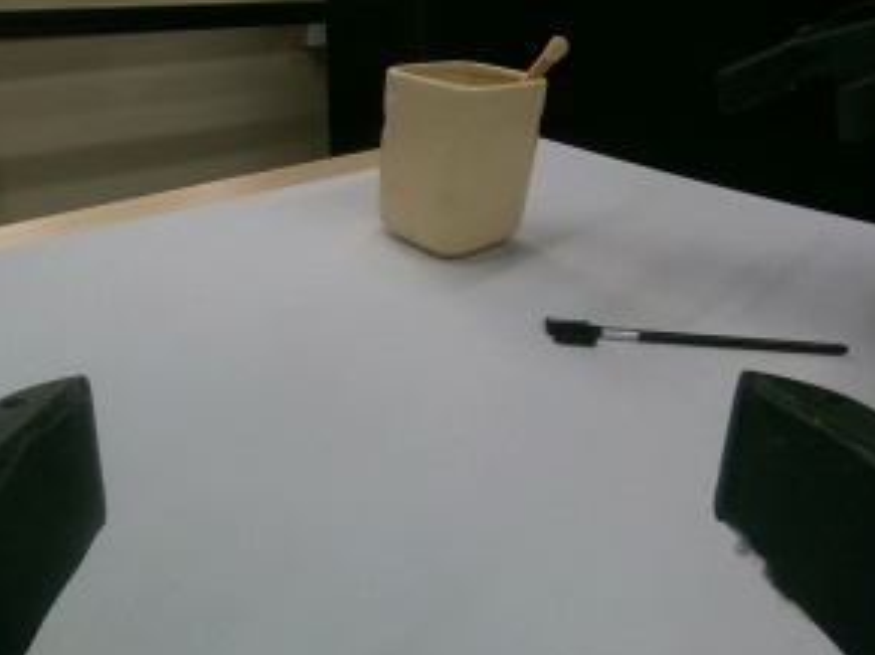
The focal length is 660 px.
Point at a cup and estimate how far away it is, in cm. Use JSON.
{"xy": [463, 107], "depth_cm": 38.2}
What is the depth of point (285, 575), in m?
0.218
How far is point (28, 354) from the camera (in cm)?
32.2
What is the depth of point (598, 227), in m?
0.504
